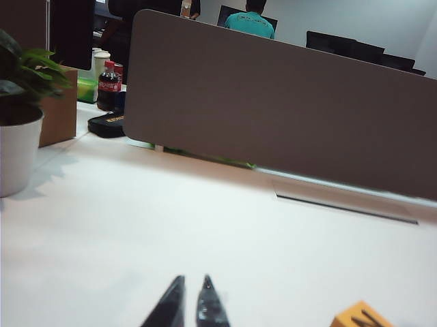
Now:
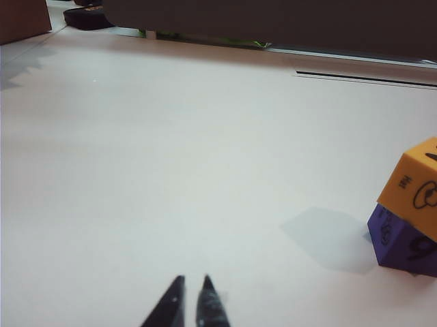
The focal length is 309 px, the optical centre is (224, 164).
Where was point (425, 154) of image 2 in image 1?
[351, 318]
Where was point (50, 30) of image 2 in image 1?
[75, 136]
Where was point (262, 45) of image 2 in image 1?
[251, 165]
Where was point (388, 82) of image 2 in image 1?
[354, 212]
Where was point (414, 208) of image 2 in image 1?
out of view
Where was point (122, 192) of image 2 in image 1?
[118, 314]
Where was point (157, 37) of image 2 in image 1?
[164, 150]
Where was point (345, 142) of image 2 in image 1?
[308, 275]
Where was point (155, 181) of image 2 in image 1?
[146, 305]
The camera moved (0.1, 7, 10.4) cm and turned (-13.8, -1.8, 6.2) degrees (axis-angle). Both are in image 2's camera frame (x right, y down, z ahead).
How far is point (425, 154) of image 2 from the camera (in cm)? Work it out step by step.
Same point in image 1: (351, 318)
Lens distortion: small
With the camera's turn undone = (351, 318) rotated by (13.8, 1.8, -6.2) degrees = (363, 221)
Shift in y = 221 - 154 = 67 px
Pixels from centre = 221 - 164 = 57 px
Depth = (focal length · move down - pixels from centre · move ahead) / shift = (309 · 7 - 57 · 10.4) / 67 = (2163 - 592.8) / 67 = 1570.2 / 67 = 23.4 cm
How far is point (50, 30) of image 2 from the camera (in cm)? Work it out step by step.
Same point in image 1: (75, 136)
Lens distortion: small
With the camera's turn undone = (75, 136) rotated by (13.8, 1.8, -6.2) degrees = (74, 76)
Shift in y = 76 - 30 = 46 px
Pixels from centre = 76 - 164 = -88 px
Depth = (focal length · move down - pixels from centre · move ahead) / shift = (309 · 7 - (-88) · 10.4) / 46 = (2163 - (-915.2)) / 46 = 3078.2 / 46 = 66.9 cm
